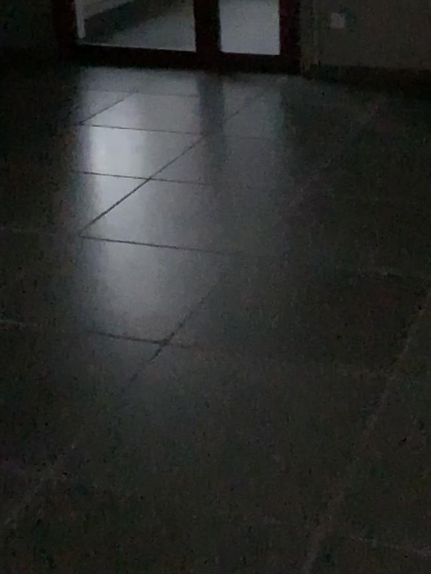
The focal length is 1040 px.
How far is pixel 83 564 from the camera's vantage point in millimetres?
2252

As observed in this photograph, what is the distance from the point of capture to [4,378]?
299 cm

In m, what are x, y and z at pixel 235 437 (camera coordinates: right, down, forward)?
(0.05, 0.37, 2.65)

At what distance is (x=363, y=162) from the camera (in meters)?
4.52

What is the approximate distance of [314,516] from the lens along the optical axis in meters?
2.35

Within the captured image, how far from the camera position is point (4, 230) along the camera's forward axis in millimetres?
3989

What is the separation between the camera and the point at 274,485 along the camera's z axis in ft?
8.06

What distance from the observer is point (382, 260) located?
3.58 m

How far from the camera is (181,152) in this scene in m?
4.75

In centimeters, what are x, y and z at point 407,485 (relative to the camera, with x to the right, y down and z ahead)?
(44, 46, 243)

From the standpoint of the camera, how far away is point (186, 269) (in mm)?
3590
